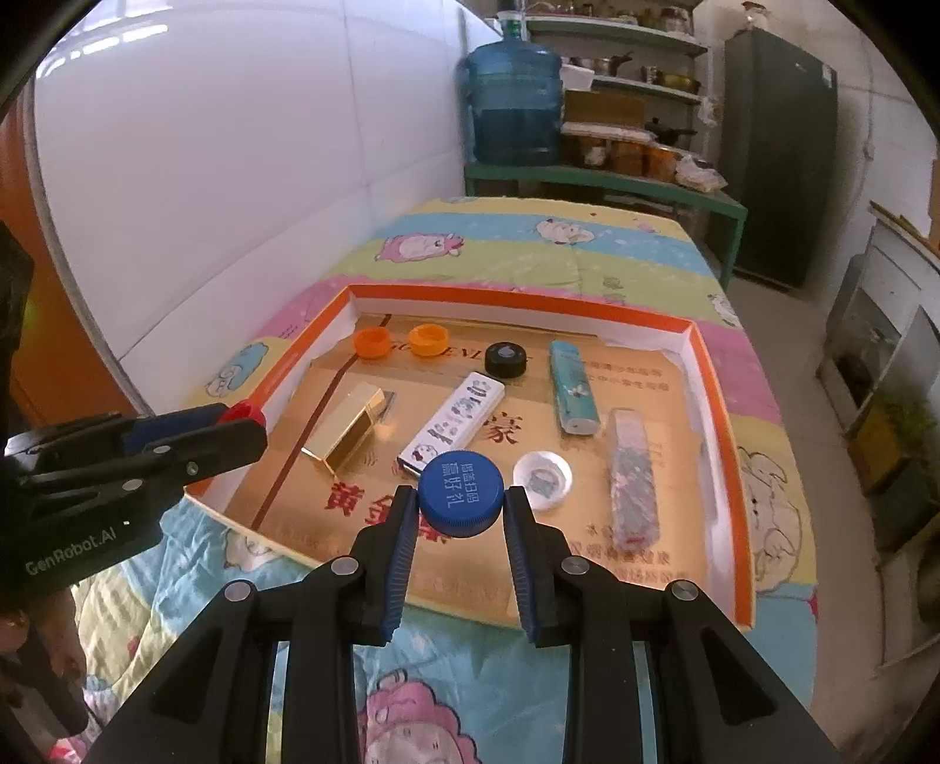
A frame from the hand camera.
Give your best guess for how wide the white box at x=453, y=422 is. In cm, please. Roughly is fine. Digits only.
3
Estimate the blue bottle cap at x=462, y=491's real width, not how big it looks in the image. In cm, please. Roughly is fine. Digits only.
3
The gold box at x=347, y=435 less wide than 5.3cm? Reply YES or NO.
YES
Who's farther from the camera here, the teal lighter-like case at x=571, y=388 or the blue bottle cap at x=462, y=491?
teal lighter-like case
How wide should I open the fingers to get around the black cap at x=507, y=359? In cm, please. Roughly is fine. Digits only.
3
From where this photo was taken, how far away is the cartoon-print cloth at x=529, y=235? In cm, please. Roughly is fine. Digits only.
45
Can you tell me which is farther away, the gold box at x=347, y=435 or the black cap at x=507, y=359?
black cap
